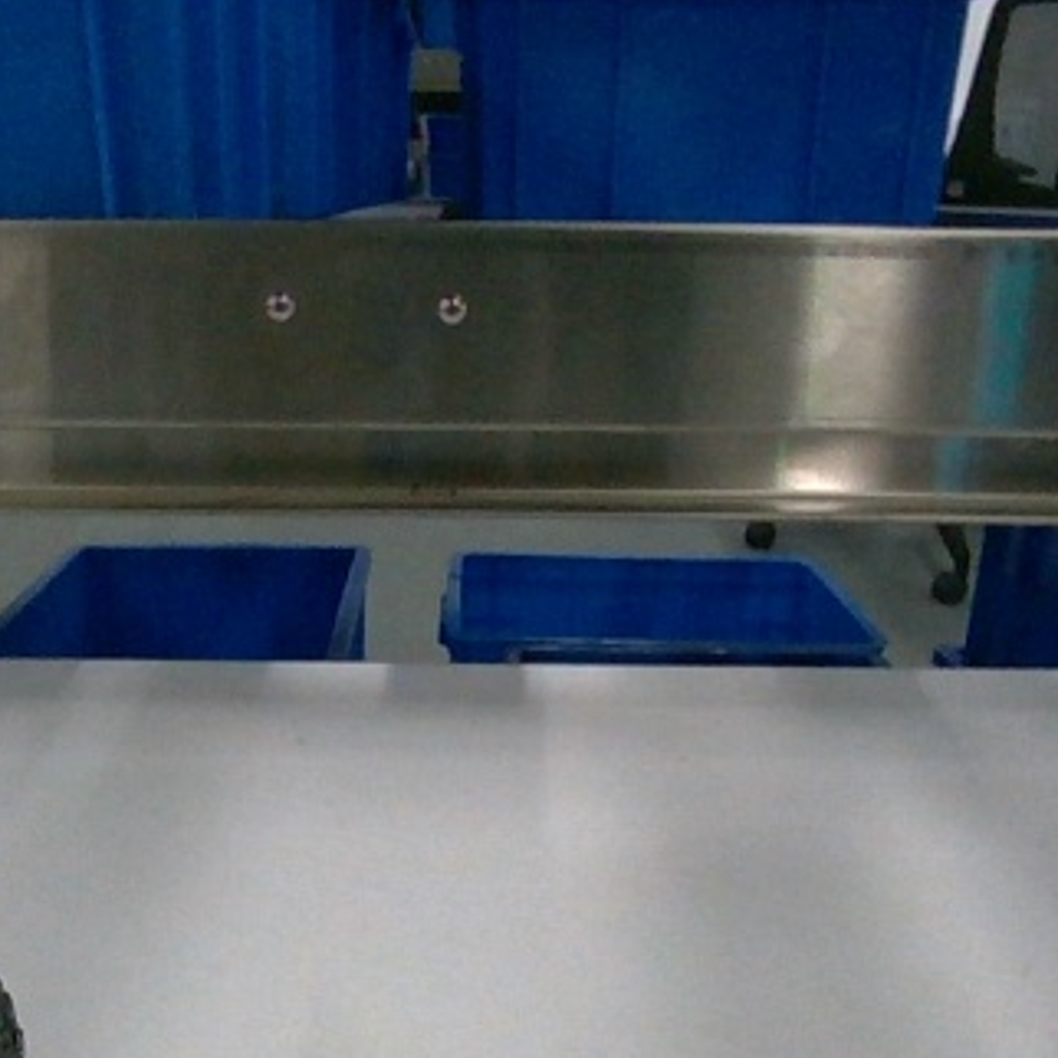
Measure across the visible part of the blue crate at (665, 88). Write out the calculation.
Actual size ≈ 32.2 cm
Opposite edges: (468, 88), (951, 88)
Size in the image = 951 - 468 = 483 px
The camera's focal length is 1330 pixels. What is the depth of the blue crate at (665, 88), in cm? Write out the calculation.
Distance from the camera = focal length · actual size / size in the image = 1330 · 32.2 / 483 = 88.7 cm
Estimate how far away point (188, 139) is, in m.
0.434
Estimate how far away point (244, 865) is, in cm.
43.4
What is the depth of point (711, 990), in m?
0.386
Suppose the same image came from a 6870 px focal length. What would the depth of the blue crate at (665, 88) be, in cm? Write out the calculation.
Distance from the camera = focal length · actual size / size in the image = 6870 · 32.2 / 483 = 458.0 cm
